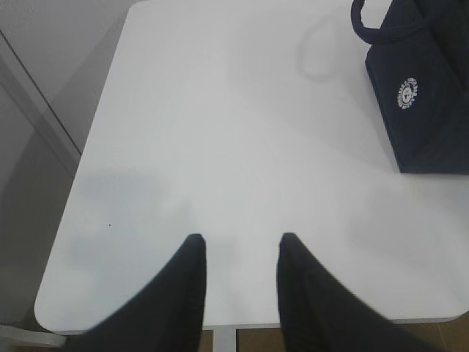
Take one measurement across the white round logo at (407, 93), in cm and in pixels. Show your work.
Physical size ≈ 3.3 cm
Opposite edges: (400, 107), (415, 78)
Size in pixels = sqrt((415 - 400)^2 + (107 - 78)^2) = 33 px
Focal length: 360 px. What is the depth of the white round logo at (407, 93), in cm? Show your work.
Depth = focal length * physical size / size in pixels = 360 * 3.3 / 33 = 36.0 cm
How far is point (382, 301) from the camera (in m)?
0.299
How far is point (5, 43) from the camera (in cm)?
61.8
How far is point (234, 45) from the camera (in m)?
0.534
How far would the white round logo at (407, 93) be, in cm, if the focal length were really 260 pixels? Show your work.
Depth = focal length * physical size / size in pixels = 260 * 3.3 / 33 = 26.0 cm
